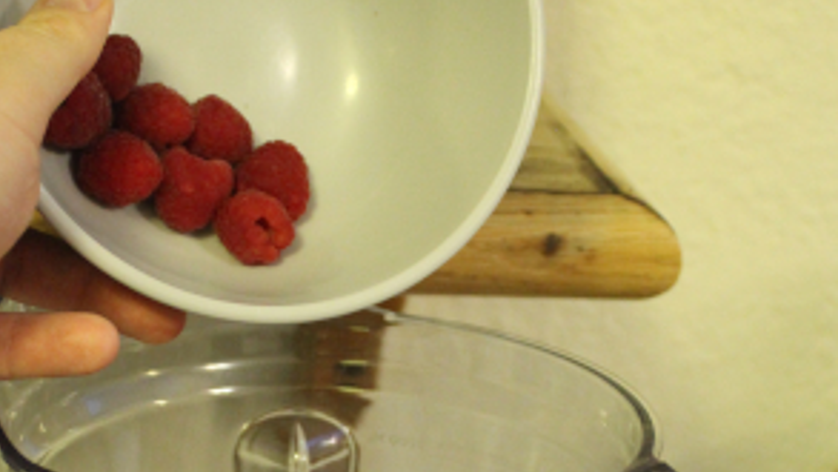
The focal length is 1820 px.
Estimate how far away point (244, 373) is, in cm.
53.9
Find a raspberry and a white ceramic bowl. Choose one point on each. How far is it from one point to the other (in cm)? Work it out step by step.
Raspberry: at (118, 170), depth ≈ 49.1 cm
White ceramic bowl: at (287, 4), depth ≈ 53.8 cm
Difference in the image plane ≈ 7.1 cm
Depth difference = 53.8 - 49.1 = 4.7 cm
Total distance = sqrt(difference in the image plane^2 + depth difference^2) = sqrt(7.1^2 + 4.7^2) = 8.5 cm
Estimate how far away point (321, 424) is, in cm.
54.0
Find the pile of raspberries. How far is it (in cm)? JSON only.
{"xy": [178, 158], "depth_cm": 50.4}
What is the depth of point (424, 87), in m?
0.531
